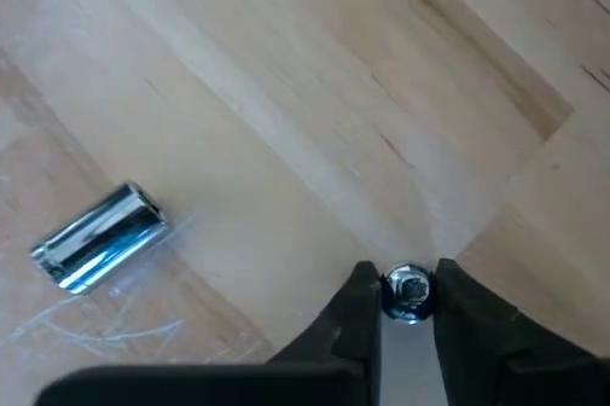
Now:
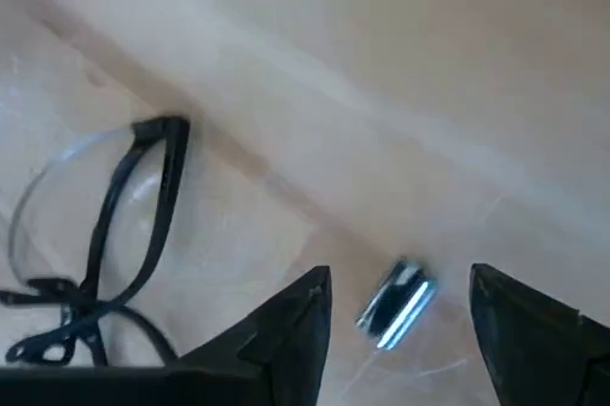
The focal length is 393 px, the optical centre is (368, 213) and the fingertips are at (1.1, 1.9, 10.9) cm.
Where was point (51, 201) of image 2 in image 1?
out of view
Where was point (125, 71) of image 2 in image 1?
out of view
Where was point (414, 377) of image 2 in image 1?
[101, 341]
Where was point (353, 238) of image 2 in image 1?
[71, 153]
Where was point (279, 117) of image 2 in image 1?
out of view
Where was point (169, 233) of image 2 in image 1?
out of view
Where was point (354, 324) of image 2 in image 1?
[29, 253]
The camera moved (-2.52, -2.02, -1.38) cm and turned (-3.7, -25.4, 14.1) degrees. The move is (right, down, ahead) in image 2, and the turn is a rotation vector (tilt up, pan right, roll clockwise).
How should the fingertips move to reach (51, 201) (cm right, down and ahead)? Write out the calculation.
Same point in image 1: out of view, so can't triangulate
Depth by eye ~ 19.8 cm
Right of the camera ~ -16.2 cm
Down from the camera ~ -0.6 cm
From the fingertips = (right, down, depth) - fingertips = (-16.2, -0.6, 19.8) - (1.1, 1.9, 10.9) = (-17.3, -2.5, 8.9) cm
Is that point where the fingertips would close? no
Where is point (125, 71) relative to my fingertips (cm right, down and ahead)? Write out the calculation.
Same point in image 1: out of view, so can't triangulate
Depth by eye ~ 19.0 cm
Right of the camera ~ -11.9 cm
Down from the camera ~ -6.9 cm
From the fingertips = (right, down, depth) - fingertips = (-11.9, -6.9, 19.0) - (1.1, 1.9, 10.9) = (-13.0, -8.8, 8.1) cm
Is that point where the fingertips would close? no
